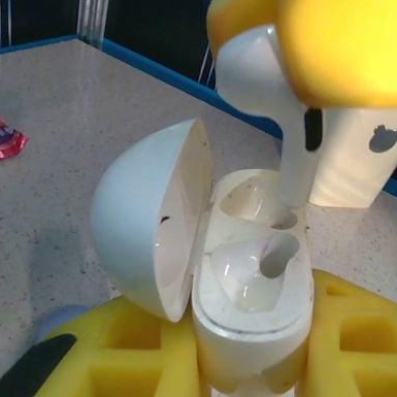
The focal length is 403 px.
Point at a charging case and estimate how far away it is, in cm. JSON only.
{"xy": [254, 315], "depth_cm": 5.9}
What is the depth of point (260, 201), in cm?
8.2
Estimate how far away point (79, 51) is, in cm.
72.1
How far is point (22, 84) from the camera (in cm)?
57.2
